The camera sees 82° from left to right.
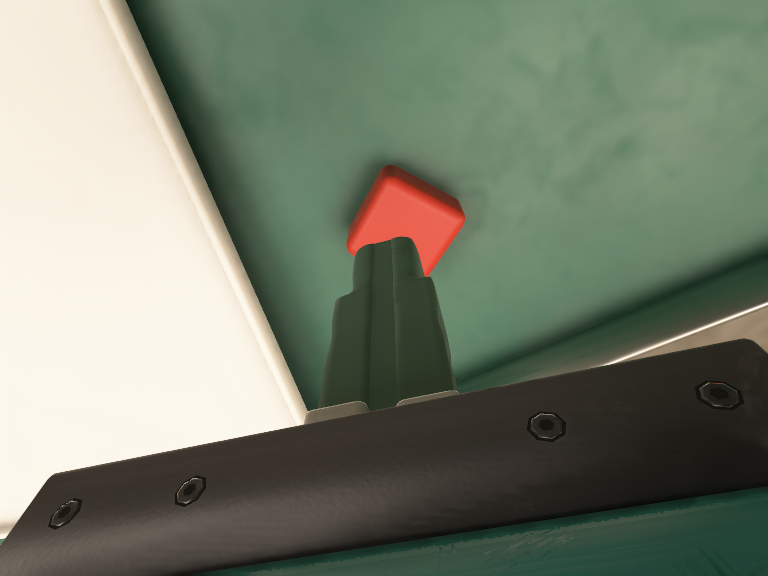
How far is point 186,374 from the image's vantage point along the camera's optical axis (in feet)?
0.925

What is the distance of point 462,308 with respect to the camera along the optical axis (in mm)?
291

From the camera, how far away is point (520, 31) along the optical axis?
0.208m

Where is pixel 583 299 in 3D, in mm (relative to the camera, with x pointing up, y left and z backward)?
(-7, -129, -288)

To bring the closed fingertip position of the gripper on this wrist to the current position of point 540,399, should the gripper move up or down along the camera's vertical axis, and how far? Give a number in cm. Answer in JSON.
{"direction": "down", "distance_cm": 2.3}

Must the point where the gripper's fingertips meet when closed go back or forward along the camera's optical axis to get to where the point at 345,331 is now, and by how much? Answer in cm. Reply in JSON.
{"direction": "back", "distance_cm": 4.4}

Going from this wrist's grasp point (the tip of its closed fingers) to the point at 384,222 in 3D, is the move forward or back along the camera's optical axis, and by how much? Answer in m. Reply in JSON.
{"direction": "forward", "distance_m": 0.076}

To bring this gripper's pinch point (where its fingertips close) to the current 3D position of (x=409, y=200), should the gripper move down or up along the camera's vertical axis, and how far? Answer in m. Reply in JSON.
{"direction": "up", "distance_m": 0.036}

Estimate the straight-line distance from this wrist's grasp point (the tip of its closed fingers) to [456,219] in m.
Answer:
0.088

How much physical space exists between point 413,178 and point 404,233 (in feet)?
0.096

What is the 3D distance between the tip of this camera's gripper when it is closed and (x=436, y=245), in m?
0.088

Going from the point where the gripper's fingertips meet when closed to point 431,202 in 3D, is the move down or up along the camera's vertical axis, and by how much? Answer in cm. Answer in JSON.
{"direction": "up", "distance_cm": 3.5}

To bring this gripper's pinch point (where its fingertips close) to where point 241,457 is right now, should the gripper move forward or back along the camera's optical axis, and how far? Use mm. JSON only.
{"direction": "back", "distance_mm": 86}

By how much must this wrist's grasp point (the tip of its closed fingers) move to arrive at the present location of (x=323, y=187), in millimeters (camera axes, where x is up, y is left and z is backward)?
(48, 36, -95)

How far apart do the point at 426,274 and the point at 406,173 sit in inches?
2.18

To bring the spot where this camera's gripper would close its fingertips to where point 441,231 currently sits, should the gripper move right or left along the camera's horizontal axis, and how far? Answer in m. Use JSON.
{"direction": "right", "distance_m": 0.028}

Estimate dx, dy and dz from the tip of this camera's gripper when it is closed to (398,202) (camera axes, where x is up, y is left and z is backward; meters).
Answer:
(0.035, -0.005, -0.070)

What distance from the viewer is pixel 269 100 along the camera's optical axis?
0.732 feet

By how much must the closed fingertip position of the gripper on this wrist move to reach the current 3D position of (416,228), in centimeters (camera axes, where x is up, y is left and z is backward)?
(2.3, -1.5, -7.8)

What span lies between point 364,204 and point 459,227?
0.170ft
